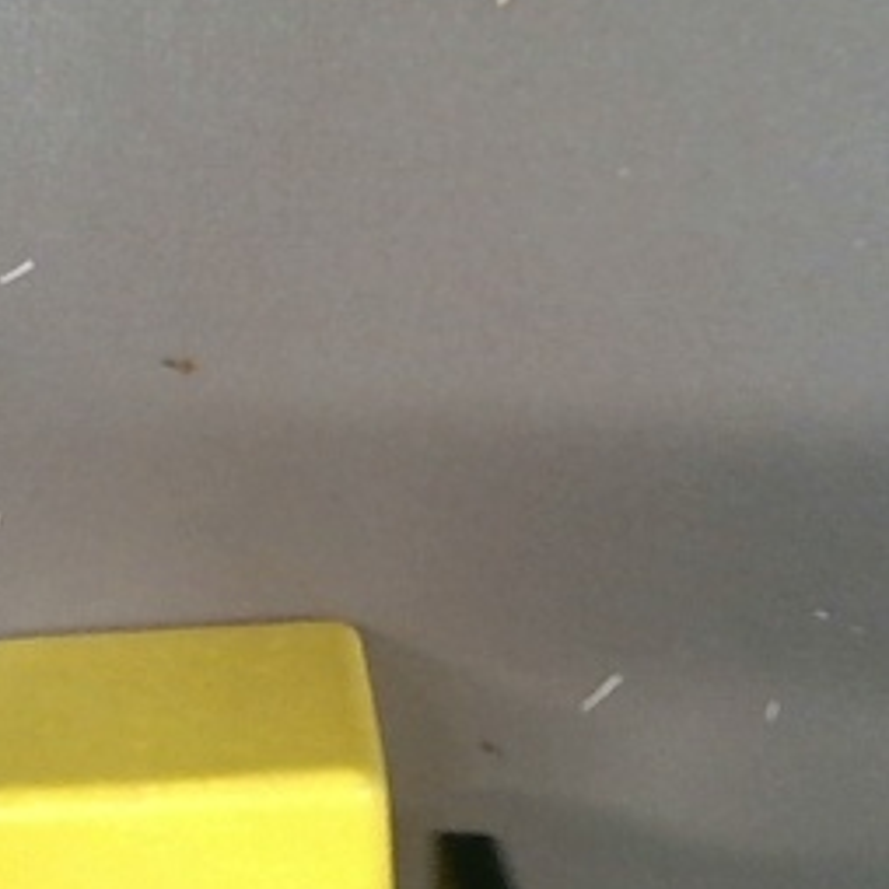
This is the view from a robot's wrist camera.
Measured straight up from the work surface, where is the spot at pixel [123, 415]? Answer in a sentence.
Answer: Its height is 0 mm.
